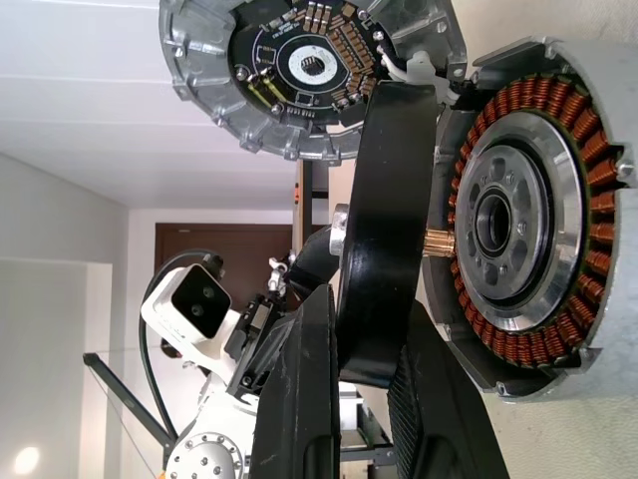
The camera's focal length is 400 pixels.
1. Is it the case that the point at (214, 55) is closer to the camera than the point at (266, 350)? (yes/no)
yes
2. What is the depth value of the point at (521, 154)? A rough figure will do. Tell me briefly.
The depth of the point at (521, 154) is 102 millimeters.
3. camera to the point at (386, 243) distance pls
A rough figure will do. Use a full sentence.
From where the picture was taken, the point at (386, 243) is about 70 millimeters away.
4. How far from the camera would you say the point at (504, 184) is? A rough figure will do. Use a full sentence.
The picture puts the point at (504, 184) at a depth of 109 millimeters.
